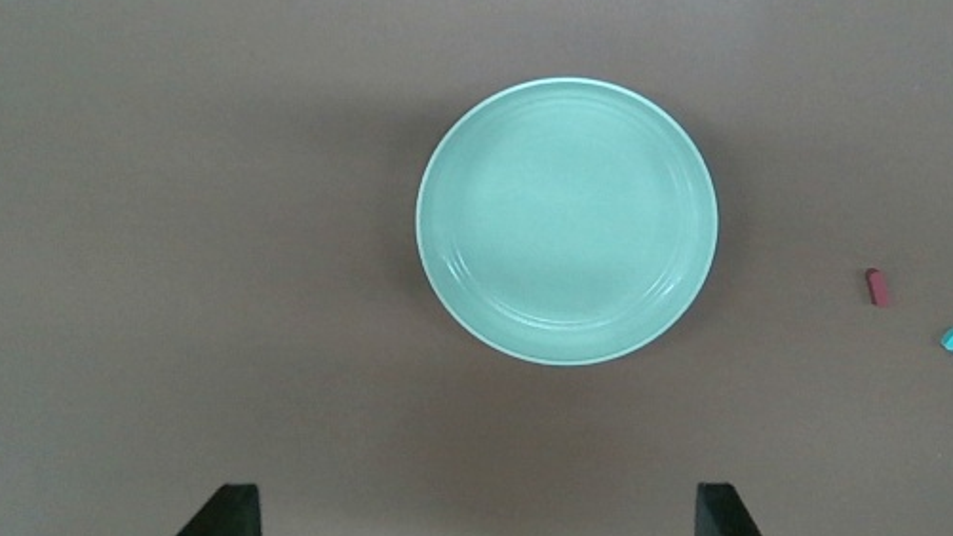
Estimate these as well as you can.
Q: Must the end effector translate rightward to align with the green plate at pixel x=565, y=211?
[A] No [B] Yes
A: [B] Yes
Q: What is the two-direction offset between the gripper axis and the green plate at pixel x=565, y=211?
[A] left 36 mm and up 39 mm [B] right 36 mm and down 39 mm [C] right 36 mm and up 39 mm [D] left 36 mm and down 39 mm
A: [C] right 36 mm and up 39 mm
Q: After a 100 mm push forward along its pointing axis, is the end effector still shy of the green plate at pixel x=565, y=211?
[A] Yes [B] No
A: [A] Yes
